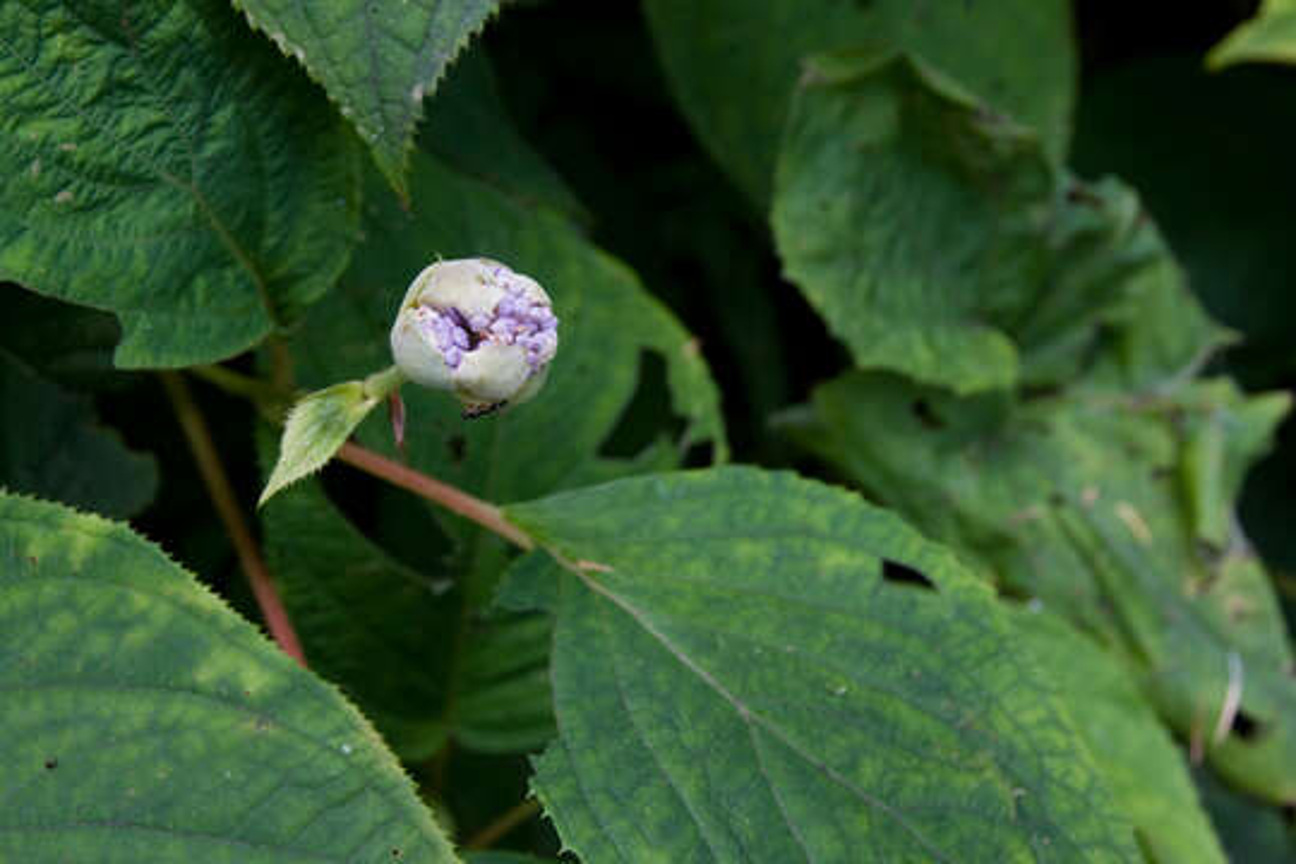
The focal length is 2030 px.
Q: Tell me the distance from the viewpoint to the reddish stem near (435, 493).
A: 9.7 inches
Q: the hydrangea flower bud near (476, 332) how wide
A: 0.7 inches
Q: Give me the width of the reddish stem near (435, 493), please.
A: 0.1 inches
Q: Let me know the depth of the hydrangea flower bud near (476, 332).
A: 8.5 inches
